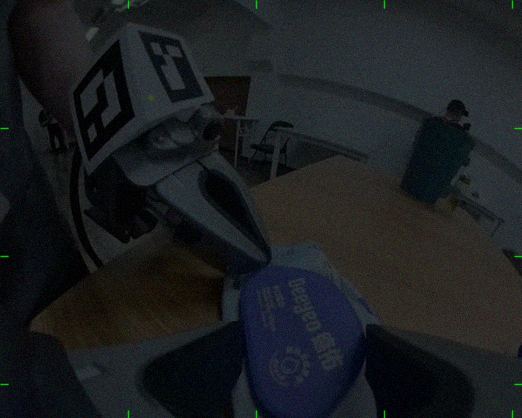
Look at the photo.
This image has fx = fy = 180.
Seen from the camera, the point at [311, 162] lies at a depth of 261.8 cm.
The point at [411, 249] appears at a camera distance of 21.8 cm.
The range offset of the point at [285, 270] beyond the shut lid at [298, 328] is 4.6 cm.
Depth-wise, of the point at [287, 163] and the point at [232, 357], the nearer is the point at [232, 357].
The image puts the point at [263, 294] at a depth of 10.7 cm.
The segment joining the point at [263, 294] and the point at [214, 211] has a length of 6.6 cm.
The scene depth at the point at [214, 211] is 12.9 cm.
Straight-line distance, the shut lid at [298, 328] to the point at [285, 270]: 5.0 cm.
